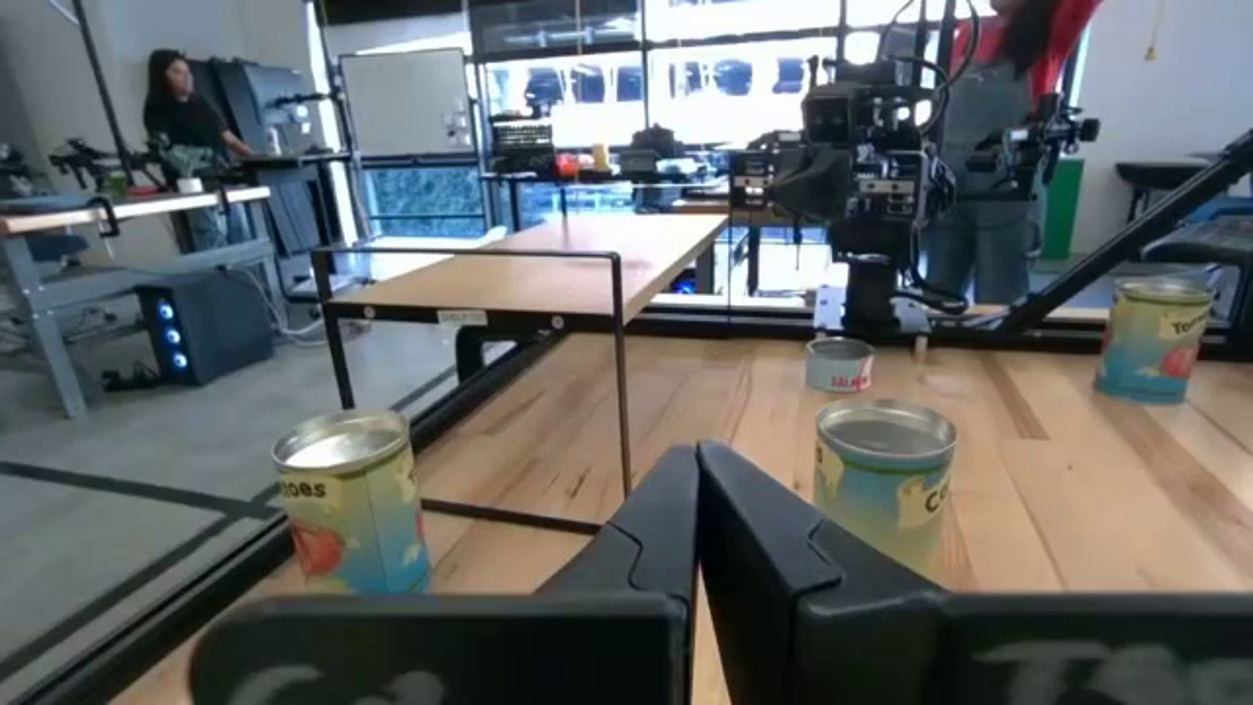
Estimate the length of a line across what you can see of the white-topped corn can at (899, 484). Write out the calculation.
Real span ~ 6.3 cm
Edge pixels: (814, 474), (948, 491)
Span in the image = sqrt((948 - 814)**2 + (491 - 474)**2) = 135 px
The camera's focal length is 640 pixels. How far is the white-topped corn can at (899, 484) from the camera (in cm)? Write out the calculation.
Distance = focal length * real span / span in the image = 640 * 6.3 / 135 = 29.9 cm
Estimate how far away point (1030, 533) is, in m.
0.386
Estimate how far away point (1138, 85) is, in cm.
362.7
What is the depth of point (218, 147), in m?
3.602
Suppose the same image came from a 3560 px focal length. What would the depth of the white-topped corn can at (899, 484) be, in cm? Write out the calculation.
Distance = focal length * real span / span in the image = 3560 * 6.3 / 135 = 166.1 cm
